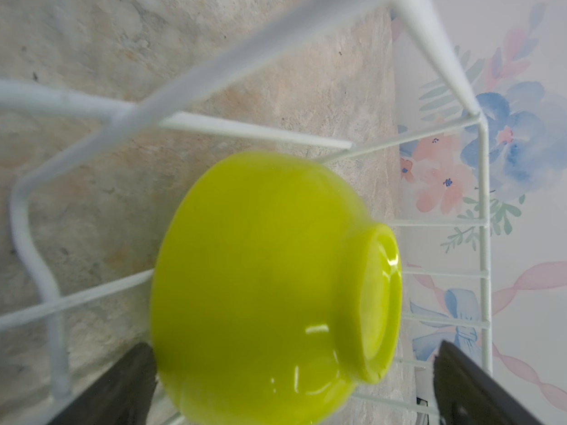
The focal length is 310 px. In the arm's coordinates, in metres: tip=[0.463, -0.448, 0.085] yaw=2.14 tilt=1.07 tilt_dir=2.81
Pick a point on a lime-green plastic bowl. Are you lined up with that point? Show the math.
Lime-green plastic bowl: at (275, 303)
Where the gripper would land, going straight down: (292, 361)
Gap right in the picture ~ -0.011 m
Gap up in the picture ~ 0.019 m
Picture right, in the arm's axes = (cos(yaw), sin(yaw)) = (cos(2.14), sin(2.14)) = (-0.539, 0.842)
Picture up, in the arm's axes = (-sin(yaw), cos(yaw)) = (-0.842, -0.539)
Move = gap right * picture right + gap up * picture up = -0.011 * (-0.539, 0.842) + 0.019 * (-0.842, -0.539) = (-0.010, -0.020) m
New position = tip + move = (0.463, -0.448) + (-0.010, -0.020) = (0.453, -0.468) m
Distance to move = sqrt((-0.010)**2 + (-0.020)**2) = 0.022 m
Lined up (within 0.02 m)? 0.022 >= 0.02, so no
